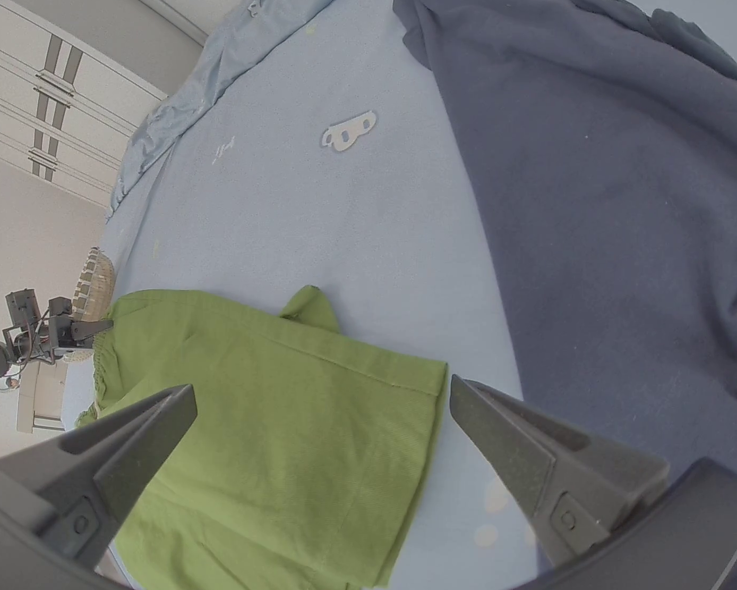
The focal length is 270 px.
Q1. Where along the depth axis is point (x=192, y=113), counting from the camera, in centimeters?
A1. ~44.7 centimeters

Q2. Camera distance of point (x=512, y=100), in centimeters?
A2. ~12.3 centimeters

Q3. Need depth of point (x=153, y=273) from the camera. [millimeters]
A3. ~335 millimeters

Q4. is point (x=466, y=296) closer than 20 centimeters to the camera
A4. yep

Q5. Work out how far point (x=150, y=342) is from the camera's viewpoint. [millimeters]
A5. ~251 millimeters

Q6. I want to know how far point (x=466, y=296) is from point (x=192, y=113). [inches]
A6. ~26.3 inches

